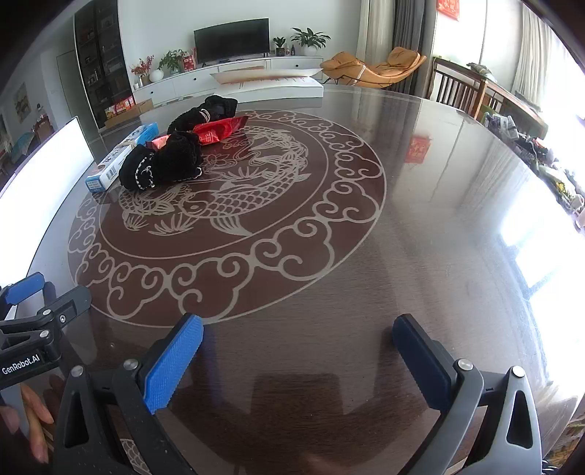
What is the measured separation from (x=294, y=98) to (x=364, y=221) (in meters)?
0.321

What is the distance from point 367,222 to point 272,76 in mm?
417

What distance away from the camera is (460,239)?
0.149 meters

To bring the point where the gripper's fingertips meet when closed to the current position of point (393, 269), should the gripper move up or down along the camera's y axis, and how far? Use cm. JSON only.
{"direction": "up", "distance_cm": 2.5}

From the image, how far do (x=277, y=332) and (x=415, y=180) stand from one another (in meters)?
0.188

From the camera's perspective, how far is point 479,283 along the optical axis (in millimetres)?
125

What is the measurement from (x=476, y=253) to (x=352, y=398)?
14.8cm

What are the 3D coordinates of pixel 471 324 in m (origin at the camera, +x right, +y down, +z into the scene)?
(0.114, 0.048, 0.108)

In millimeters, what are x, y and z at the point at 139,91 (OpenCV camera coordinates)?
(-2016, -2049, 1805)

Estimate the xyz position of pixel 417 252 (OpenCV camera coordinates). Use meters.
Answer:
(0.085, 0.001, 0.142)

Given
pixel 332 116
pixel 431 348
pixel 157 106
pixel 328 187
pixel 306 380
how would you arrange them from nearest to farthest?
pixel 431 348 → pixel 306 380 → pixel 328 187 → pixel 332 116 → pixel 157 106

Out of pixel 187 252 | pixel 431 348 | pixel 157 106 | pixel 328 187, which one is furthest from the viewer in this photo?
pixel 157 106

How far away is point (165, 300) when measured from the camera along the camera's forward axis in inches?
4.78

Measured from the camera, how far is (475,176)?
0.697 ft

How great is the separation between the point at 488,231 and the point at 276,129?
263 millimetres

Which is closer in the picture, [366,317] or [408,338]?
[408,338]

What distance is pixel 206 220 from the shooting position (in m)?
0.160

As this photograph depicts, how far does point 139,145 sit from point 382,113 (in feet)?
1.174

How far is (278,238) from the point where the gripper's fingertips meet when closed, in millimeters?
51

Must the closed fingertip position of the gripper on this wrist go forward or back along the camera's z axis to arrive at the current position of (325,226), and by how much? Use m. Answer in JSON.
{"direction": "forward", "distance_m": 0.026}

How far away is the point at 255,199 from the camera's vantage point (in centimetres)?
17.3

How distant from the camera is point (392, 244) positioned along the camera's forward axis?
14.6 cm

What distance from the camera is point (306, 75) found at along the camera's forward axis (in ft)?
1.242

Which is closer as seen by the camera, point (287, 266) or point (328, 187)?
point (287, 266)

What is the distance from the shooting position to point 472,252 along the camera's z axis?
0.142 metres

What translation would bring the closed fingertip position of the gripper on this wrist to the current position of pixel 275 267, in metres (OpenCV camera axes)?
(-0.014, -0.027, 0.007)
